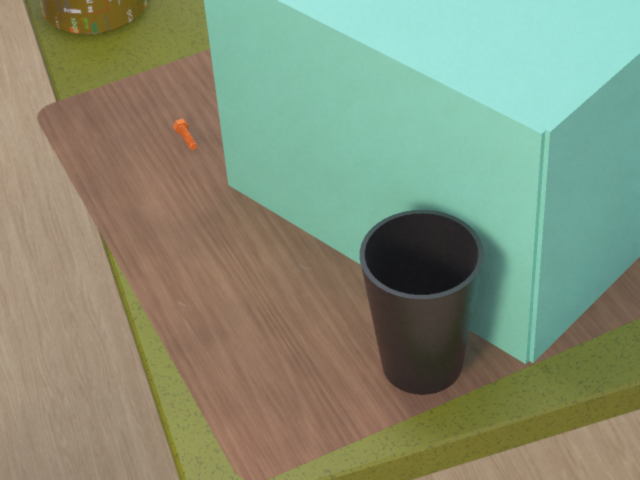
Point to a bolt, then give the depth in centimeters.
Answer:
(184,131), 110.4 centimeters

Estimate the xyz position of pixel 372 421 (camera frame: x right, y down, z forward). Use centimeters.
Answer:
(3.2, 11.0, 91.7)

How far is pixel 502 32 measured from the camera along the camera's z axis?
869mm

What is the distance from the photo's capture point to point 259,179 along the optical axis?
103.8 centimetres

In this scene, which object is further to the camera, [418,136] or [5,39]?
[5,39]

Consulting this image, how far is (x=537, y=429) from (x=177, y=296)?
0.252m

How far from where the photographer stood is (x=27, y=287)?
7.512ft

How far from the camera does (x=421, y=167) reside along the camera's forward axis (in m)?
0.899

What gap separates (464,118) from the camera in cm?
84.4

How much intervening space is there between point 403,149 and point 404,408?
6.24 inches

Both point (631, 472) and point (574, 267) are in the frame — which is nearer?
point (574, 267)

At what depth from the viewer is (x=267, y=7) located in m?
0.914

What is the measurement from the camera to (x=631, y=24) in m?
0.868

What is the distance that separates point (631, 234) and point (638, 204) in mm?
24

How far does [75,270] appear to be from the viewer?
2.309 m

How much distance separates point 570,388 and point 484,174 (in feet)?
0.514

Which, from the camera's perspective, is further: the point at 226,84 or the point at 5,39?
the point at 5,39

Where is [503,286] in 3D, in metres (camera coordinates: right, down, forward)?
(0.111, 0.028, 0.911)
